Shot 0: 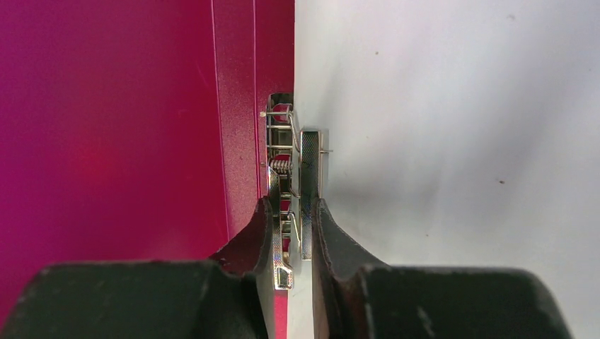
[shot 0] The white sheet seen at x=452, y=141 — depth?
11.7 centimeters.
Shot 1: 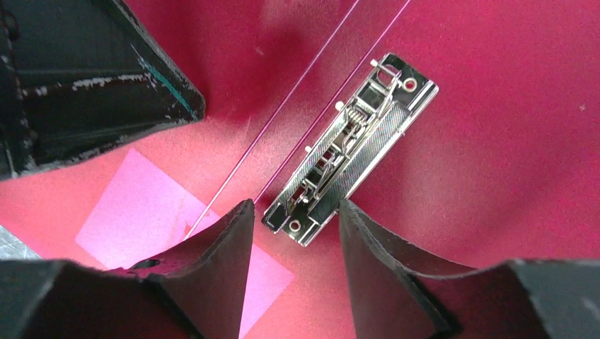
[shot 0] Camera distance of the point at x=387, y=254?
14.4 centimeters.
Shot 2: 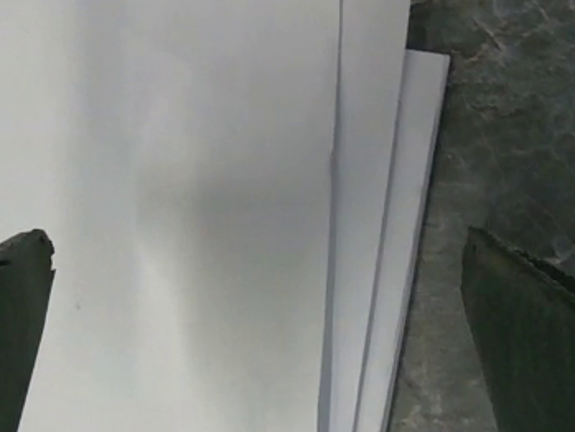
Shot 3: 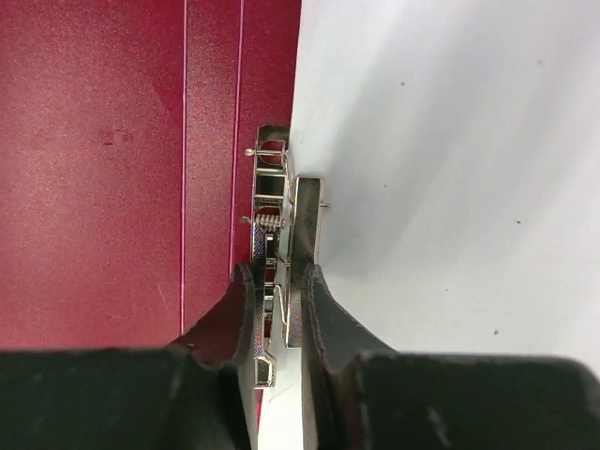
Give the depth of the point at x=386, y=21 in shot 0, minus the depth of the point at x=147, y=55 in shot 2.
-4.9 centimeters.
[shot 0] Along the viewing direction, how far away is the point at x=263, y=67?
13.5 centimeters.
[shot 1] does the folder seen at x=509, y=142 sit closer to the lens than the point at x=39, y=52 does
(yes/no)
No.
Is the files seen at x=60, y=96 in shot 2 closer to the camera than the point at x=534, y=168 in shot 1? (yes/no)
No.
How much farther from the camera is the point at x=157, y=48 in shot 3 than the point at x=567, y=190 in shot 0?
3.4 centimeters.
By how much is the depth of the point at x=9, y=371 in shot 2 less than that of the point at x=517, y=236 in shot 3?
2.6 centimeters.
